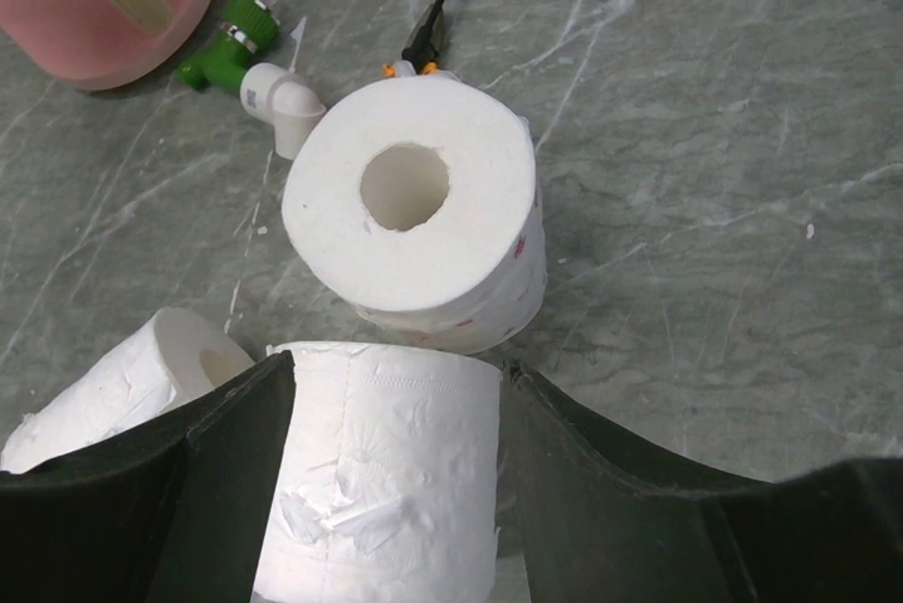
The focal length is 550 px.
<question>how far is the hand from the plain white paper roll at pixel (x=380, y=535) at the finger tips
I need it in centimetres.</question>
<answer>8.8</answer>
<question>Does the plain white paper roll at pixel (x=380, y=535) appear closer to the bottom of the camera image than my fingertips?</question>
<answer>yes</answer>
